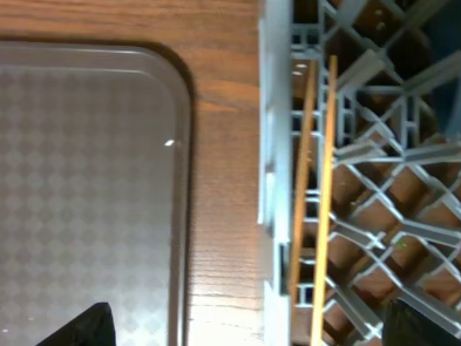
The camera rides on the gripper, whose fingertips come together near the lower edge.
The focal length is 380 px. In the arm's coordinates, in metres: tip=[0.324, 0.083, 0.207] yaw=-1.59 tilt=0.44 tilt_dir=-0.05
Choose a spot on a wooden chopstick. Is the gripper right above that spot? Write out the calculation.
Wooden chopstick: pixel (325, 203)
Going straight down, the gripper lands at: (246, 241)
Gap right in the image ≈ 0.059 m
Gap up in the image ≈ 0.032 m
Image right, in the arm's axes = (cos(yaw), sin(yaw)) = (cos(-1.59), sin(-1.59)) = (-0.019, -1.000)
Image up, in the arm's axes = (-sin(yaw), cos(yaw)) = (1.000, -0.019)
Move = gap right * image right + gap up * image up = 0.059 * (-0.019, -1.000) + 0.032 * (1.000, -0.019) = (0.031, -0.060) m
New position = tip + move = (0.324, 0.083) + (0.031, -0.060) = (0.355, 0.023) m
Length of the move = sqrt(0.031^2 + (-0.060)^2) = 0.068 m
Lined up (within 0.02 m)? 0.068 >= 0.02, so no
